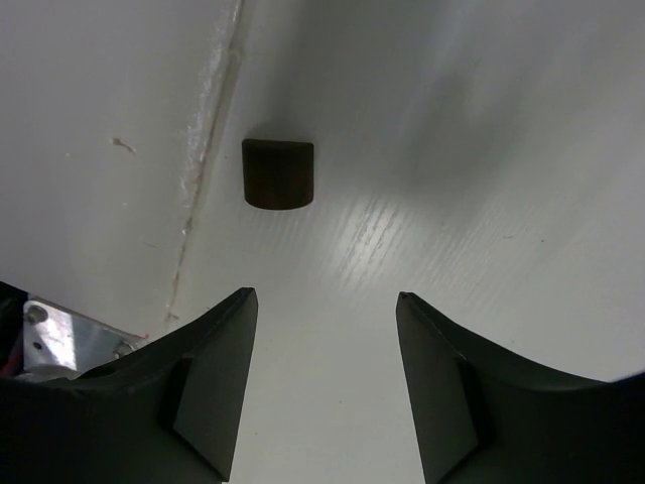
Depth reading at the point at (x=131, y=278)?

about 23 cm

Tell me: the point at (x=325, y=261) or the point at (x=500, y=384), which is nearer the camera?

the point at (x=500, y=384)

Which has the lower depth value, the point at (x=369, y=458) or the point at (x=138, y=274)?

the point at (x=138, y=274)

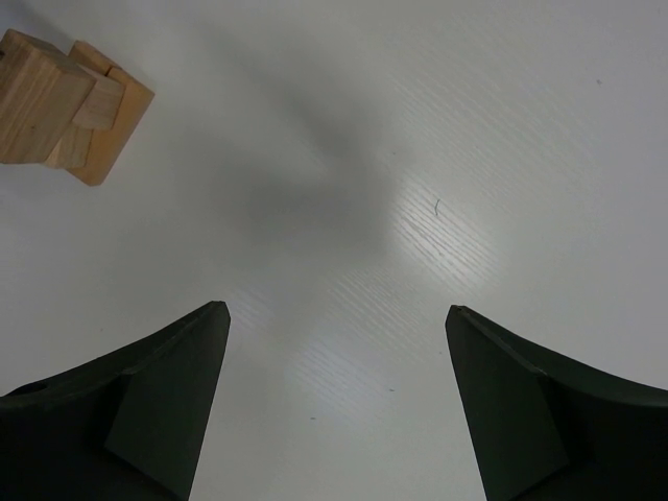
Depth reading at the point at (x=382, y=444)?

about 33 cm

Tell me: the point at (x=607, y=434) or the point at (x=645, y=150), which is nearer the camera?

the point at (x=607, y=434)

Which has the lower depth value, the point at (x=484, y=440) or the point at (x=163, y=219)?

the point at (x=484, y=440)

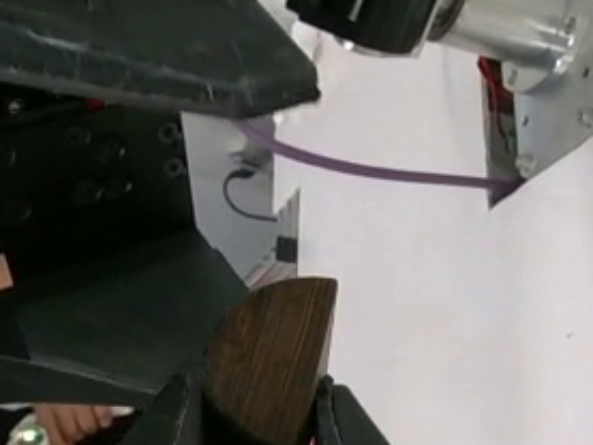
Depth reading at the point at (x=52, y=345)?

about 19 cm

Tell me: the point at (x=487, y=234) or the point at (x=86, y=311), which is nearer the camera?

the point at (x=86, y=311)

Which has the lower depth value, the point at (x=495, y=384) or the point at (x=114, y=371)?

the point at (x=114, y=371)

